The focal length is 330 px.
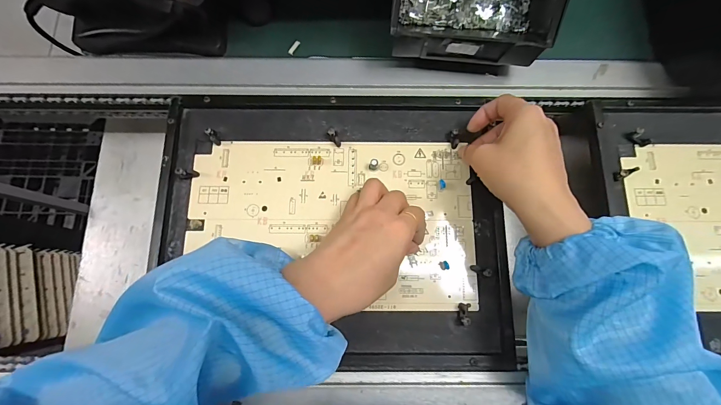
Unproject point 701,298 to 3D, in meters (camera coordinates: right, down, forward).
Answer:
(0.343, 0.096, 0.327)

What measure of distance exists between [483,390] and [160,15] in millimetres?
473

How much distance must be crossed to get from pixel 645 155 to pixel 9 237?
1.06m

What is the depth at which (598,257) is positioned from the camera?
0.21 metres

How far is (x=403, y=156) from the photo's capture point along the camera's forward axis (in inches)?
13.96

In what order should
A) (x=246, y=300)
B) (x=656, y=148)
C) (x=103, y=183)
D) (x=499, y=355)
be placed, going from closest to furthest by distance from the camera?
(x=246, y=300)
(x=499, y=355)
(x=656, y=148)
(x=103, y=183)

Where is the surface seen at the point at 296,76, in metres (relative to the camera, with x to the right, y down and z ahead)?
(-0.071, -0.140, 0.369)

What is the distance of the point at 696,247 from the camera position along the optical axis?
13.13 inches

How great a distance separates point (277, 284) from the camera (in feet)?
0.71

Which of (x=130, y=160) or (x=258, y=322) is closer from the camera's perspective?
(x=258, y=322)

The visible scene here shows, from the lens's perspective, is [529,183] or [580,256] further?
[529,183]

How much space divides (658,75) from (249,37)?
456 millimetres

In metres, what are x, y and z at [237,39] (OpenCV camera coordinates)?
(-0.139, -0.184, 0.376)

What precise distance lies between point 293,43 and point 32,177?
1023 millimetres

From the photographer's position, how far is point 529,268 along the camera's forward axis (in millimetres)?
263

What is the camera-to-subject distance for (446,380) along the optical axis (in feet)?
1.00

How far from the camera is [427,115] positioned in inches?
14.26

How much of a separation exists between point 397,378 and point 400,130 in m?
0.25

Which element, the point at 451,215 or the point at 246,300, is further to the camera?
the point at 451,215

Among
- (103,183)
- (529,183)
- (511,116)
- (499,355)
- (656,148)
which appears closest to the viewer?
(529,183)

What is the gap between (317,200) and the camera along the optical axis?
345 millimetres

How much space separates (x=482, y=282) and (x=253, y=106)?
305 mm

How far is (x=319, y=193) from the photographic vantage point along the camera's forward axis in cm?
34.7
